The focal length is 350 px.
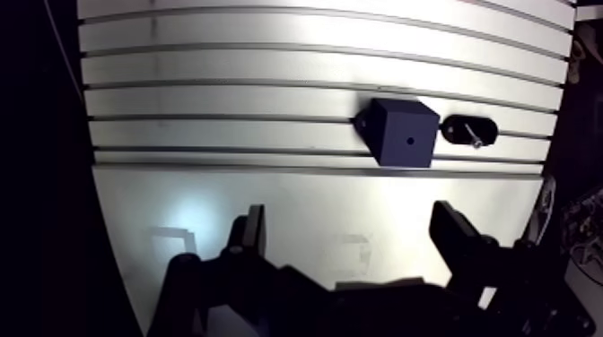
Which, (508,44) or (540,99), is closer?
(508,44)

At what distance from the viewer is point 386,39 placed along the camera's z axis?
427 millimetres

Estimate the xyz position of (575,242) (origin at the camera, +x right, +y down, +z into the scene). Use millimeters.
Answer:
(1841, 452, 1603)

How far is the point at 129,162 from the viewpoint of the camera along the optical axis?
0.50 m

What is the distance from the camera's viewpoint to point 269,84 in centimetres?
45.6

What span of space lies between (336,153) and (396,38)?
18.9 cm

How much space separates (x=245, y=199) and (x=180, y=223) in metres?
0.12

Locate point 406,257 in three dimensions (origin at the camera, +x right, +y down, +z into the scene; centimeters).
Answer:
(21.5, 15.5, 58.6)

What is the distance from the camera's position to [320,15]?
1.354 feet

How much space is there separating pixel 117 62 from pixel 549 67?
26.99 inches

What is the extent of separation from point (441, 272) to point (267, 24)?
0.54 m

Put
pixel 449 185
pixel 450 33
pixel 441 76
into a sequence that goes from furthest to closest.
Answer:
pixel 449 185, pixel 441 76, pixel 450 33

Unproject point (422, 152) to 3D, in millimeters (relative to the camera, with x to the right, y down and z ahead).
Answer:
(175, -25, 429)

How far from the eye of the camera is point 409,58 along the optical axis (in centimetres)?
44.6

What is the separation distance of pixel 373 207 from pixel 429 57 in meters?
0.25

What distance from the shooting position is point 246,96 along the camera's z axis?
46.0 cm

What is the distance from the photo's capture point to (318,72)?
447mm

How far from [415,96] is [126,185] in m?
0.46

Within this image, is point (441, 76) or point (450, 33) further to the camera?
point (441, 76)

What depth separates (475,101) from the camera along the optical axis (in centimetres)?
47.1

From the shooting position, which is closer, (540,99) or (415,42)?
(415,42)

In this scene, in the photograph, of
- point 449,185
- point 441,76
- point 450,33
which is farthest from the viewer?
point 449,185

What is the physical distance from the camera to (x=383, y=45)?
43.1 centimetres
